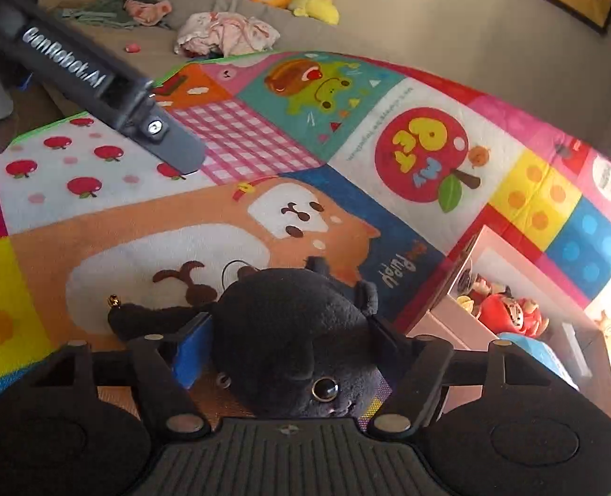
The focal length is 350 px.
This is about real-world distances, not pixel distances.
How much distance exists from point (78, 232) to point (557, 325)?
44.6 cm

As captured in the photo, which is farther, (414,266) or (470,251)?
(414,266)

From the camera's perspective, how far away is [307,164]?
442mm

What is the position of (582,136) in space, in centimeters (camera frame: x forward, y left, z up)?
(87.7, -95.8, 36.9)

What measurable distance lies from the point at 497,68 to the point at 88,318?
1331 mm

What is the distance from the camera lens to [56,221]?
19.7 centimetres

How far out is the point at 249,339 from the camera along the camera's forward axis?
0.117 m

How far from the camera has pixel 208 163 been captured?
345 mm

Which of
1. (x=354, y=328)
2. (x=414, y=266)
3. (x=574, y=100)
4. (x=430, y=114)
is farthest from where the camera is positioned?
(x=574, y=100)

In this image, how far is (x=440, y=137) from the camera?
0.417 meters

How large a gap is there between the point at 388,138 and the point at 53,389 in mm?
457

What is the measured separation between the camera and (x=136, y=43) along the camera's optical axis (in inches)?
39.39

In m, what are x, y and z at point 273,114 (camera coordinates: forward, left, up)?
(0.495, 0.047, 0.199)

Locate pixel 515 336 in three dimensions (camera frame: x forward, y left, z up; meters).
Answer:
(0.237, -0.167, -0.071)

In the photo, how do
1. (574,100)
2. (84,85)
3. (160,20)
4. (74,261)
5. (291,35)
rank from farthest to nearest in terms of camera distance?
1. (160,20)
2. (291,35)
3. (574,100)
4. (74,261)
5. (84,85)

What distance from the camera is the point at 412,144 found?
43.2 cm

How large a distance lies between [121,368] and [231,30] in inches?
46.42

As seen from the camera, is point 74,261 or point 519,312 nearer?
point 74,261

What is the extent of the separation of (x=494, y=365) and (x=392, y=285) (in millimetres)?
231

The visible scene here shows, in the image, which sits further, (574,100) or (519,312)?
(574,100)

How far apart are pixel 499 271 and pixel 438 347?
0.975 feet

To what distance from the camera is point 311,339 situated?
0.113m

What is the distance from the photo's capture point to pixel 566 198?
34.8 cm
